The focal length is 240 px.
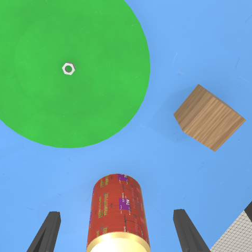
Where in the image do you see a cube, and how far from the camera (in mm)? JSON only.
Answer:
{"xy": [207, 118], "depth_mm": 267}

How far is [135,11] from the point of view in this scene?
0.856 feet

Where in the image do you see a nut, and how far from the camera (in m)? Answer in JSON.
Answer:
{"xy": [66, 71], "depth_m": 0.276}

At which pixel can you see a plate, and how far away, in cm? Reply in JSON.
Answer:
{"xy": [37, 56], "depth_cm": 27.2}

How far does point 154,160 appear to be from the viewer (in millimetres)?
347

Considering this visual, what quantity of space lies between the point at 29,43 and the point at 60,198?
23.0 centimetres

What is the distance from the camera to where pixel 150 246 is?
42.6 cm

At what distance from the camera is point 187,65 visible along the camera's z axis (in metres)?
0.29

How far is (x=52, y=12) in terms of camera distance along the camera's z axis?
9.91 inches

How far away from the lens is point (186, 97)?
1.008 ft

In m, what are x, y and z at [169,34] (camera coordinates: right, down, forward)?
(0.049, -0.103, 0.273)

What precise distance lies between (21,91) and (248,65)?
0.27 m

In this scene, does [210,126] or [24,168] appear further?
[24,168]

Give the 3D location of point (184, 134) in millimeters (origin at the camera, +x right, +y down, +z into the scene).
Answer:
(79, 11, 330)

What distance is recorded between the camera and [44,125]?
0.991 ft

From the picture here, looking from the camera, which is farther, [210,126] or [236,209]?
[236,209]

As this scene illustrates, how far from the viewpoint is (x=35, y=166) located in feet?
1.12

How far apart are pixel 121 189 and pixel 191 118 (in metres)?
0.13

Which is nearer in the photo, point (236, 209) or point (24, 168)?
point (24, 168)

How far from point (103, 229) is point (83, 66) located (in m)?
0.18

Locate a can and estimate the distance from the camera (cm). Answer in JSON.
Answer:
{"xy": [117, 216], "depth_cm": 27.7}
